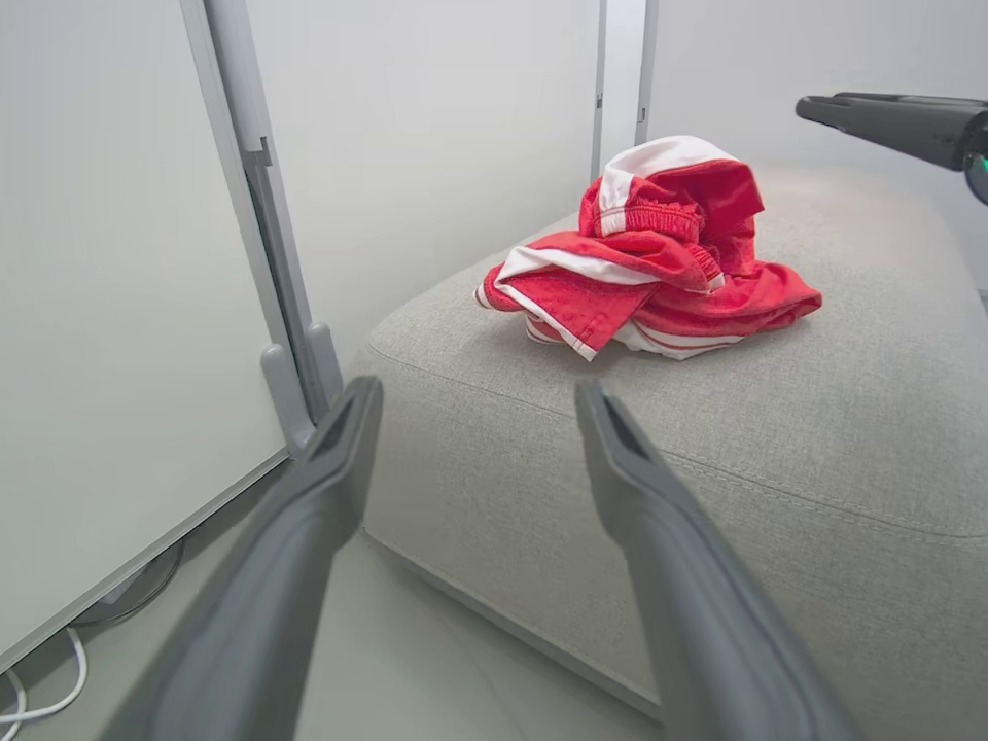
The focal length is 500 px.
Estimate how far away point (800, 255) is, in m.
0.52
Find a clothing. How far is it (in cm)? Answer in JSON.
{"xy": [653, 281], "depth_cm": 34.7}
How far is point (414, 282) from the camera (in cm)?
94.0
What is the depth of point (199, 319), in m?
0.61
